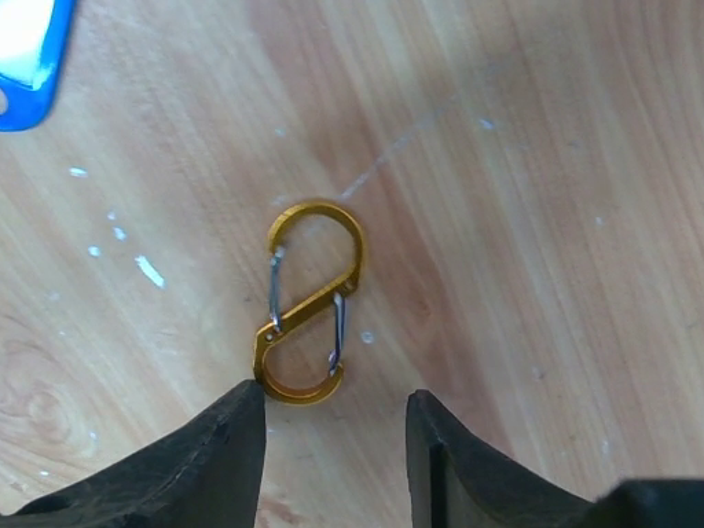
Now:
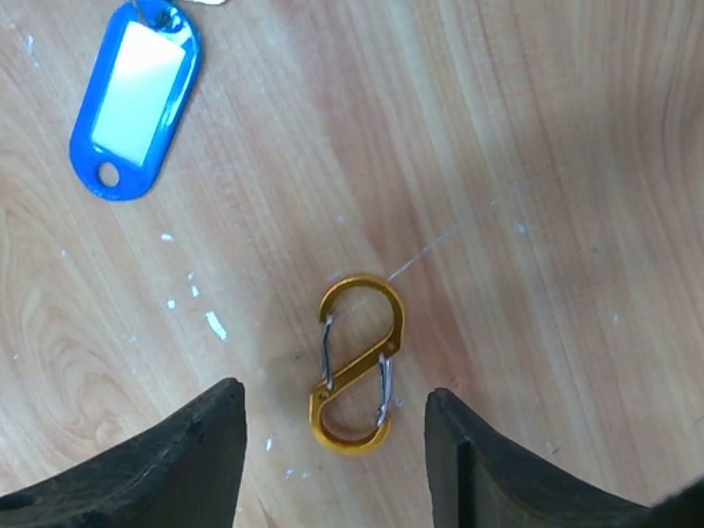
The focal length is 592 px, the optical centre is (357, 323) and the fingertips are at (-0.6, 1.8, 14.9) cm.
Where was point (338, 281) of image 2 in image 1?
[286, 208]
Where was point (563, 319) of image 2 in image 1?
[541, 228]
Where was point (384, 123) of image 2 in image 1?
[319, 10]
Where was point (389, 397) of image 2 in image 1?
[343, 340]
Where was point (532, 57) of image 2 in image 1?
out of view
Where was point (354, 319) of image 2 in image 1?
[306, 248]
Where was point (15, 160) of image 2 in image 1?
out of view
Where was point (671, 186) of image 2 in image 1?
[653, 60]
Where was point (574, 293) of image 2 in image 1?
[551, 196]
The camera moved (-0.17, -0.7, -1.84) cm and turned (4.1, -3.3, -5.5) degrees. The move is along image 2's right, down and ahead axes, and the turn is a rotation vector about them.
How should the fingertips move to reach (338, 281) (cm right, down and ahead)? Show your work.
Match in image 1: (286, 208)
Lens distortion: small
Corrected for the turn = (286, 208) rotated by (-4.1, 3.3, 5.5) degrees = (330, 247)
Disparity in y = 247 - 281 = -34 px
Pixels from centre = 247 - 323 = -76 px
Depth = (focal length * move down - pixels from centre * move ahead) / disparity = (592 * (-0.7) - (-76) * (-1.84)) / (-34) = (-414.4 - 139.84) / (-34) = -554.24 / (-34) = 16.3 cm
Right of the camera = (x - centre x) * depth / focal length = (338 - 357) * 16.3 / 592 = -0.5 cm
Down from the camera = (y - centre y) * depth / focal length = (281 - 323) * 16.3 / 592 = -1.2 cm
Offset = (right, down, depth) - fingertips = (-0.5, -1.2, 16.3) - (-0.6, 1.8, 14.9) = (0.1, -3.0, 1.4) cm
Is that point where the fingertips would close? no
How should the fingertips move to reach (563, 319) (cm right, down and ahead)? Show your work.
Match in image 1: (541, 228)
Lens distortion: small
Corrected for the turn = (541, 228) rotated by (-4.1, 3.3, 5.5) degrees = (584, 289)
Disparity in y = 289 - 319 = -30 px
Pixels from centre = 289 - 323 = -34 px
Depth = (focal length * move down - pixels from centre * move ahead) / disparity = (592 * (-0.7) - (-34) * (-1.84)) / (-30) = (-414.4 - 62.56) / (-30) = -476.96 / (-30) = 15.9 cm
Right of the camera = (x - centre x) * depth / focal length = (563 - 357) * 15.9 / 592 = 5.5 cm
Down from the camera = (y - centre y) * depth / focal length = (319 - 323) * 15.9 / 592 = -0.1 cm
Offset = (right, down, depth) - fingertips = (5.5, -0.1, 15.9) - (-0.6, 1.8, 14.9) = (6.1, -1.9, 1.0) cm
Is that point where the fingertips would close? no
